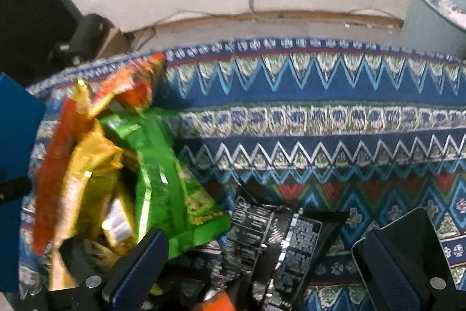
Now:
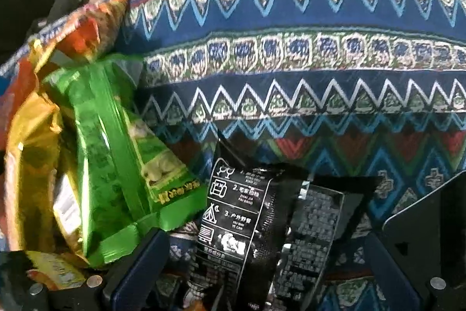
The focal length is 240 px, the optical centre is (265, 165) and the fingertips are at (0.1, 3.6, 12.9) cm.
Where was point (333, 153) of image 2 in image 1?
[318, 196]
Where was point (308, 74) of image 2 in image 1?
[302, 138]
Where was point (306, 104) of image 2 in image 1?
[300, 160]
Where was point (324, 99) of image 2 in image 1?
[313, 157]
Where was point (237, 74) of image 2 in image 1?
[252, 136]
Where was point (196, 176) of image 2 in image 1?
[220, 207]
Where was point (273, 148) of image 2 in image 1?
[276, 191]
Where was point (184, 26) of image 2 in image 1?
[213, 92]
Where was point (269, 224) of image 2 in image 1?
[272, 240]
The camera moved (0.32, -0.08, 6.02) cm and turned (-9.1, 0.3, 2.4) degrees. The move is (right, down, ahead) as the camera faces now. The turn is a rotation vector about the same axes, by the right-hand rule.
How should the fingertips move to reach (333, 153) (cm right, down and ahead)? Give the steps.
Same point in image 1: (318, 196)
Lens distortion: too large to triangulate
Estimated depth ≈ 13.5 cm
Right of the camera = (x - centre x) * depth / focal length = (333 - 265) * 13.5 / 240 = 3.8 cm
Down from the camera = (y - centre y) * depth / focal length = (153 - 165) * 13.5 / 240 = -0.7 cm
Offset = (right, down, depth) - fingertips = (3.8, -0.7, 13.5) - (0.1, 3.6, 12.9) = (3.7, -4.3, 0.6) cm
Between the fingers? no
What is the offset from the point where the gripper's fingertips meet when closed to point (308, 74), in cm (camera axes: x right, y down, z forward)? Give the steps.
Same point in image 1: (302, 138)
Lens distortion: too large to triangulate
Estimated depth ≈ 13.8 cm
Right of the camera ≈ 2.6 cm
Down from the camera ≈ -5.6 cm
Offset = (right, down, depth) - fingertips = (2.6, -5.6, 13.8) - (0.1, 3.6, 12.9) = (2.5, -9.2, 0.9) cm
Between the fingers? no
